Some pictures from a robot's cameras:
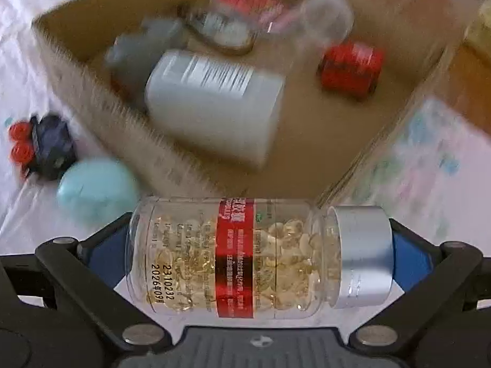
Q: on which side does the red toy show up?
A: right
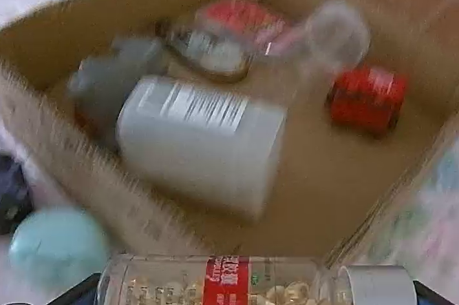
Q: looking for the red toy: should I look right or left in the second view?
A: right
